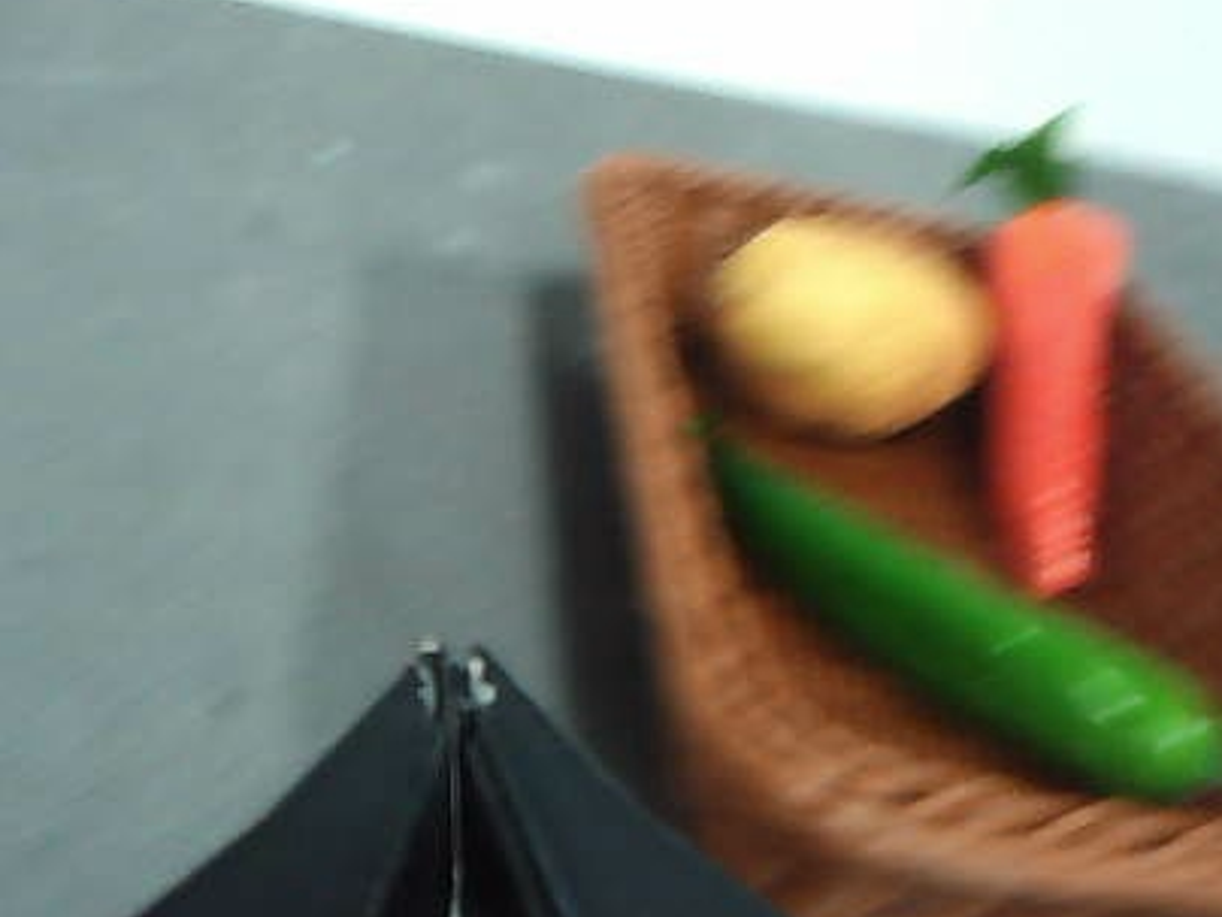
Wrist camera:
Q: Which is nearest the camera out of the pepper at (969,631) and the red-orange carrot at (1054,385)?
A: The pepper
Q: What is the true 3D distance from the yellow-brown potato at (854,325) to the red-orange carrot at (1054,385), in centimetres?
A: 6.8 cm
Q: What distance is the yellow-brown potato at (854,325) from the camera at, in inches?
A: 15.6 in
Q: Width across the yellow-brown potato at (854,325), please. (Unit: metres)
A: 0.089 m
